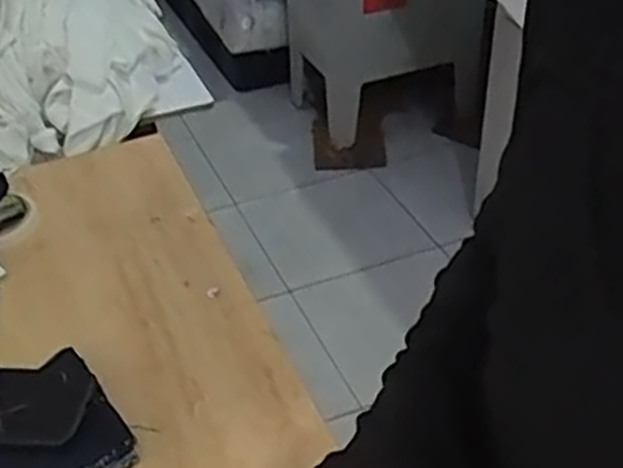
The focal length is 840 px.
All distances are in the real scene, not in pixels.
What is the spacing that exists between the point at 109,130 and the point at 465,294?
675mm

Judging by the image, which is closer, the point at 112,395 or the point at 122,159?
the point at 112,395

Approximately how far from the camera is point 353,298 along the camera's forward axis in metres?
2.029

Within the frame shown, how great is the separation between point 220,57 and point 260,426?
7.657 ft

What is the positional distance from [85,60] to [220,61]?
1886 mm

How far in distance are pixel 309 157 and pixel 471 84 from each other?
1.748ft

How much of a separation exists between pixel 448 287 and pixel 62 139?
2.158 ft

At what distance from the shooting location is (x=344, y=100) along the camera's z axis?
240.3 cm

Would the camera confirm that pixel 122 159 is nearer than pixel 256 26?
Yes

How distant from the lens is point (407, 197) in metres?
2.326

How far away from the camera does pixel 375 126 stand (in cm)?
248.9

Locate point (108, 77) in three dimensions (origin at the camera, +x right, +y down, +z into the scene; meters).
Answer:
(-0.245, -0.189, 1.017)

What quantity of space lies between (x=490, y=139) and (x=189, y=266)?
1351 millimetres

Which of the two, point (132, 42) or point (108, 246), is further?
point (132, 42)

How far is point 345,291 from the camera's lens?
205.3cm

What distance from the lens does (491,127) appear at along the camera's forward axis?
1.979 metres

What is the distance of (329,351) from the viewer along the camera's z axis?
6.201ft

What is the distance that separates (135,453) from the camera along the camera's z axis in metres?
0.635

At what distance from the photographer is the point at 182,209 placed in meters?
0.902

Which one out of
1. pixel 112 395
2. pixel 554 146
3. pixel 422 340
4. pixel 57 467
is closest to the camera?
pixel 554 146

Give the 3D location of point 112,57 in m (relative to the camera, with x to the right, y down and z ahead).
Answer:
(-0.241, -0.214, 1.022)

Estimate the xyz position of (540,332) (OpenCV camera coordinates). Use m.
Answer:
(0.108, 0.047, 0.398)

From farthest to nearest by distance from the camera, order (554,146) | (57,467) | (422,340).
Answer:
(57,467) > (422,340) > (554,146)
